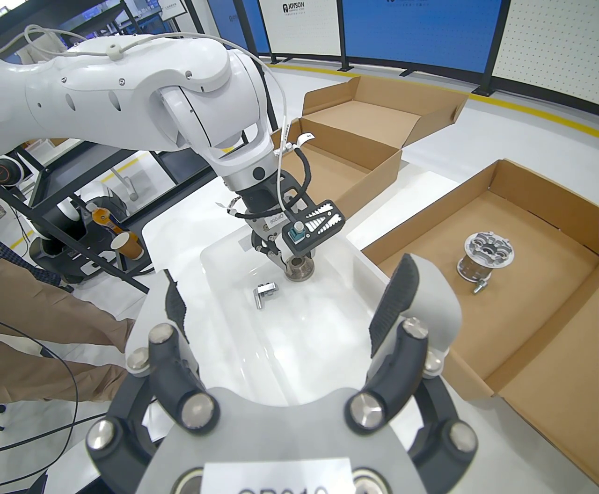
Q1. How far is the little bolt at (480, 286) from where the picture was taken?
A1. 30.4 centimeters.

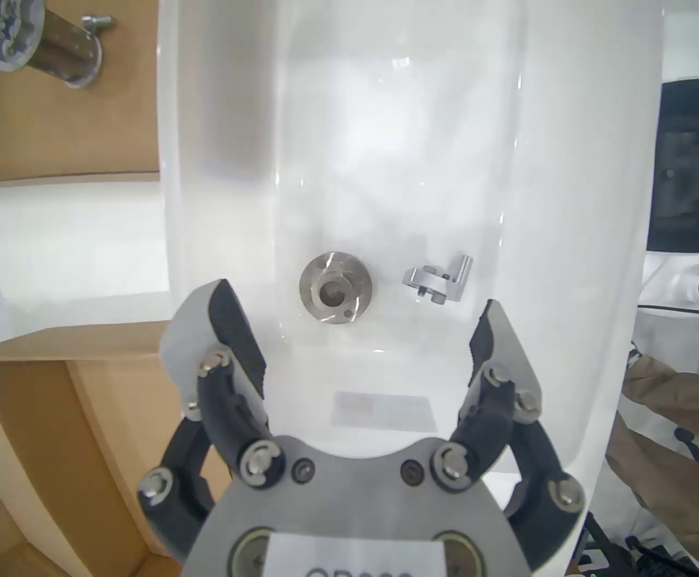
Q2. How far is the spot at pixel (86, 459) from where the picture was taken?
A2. 25.0 centimeters.

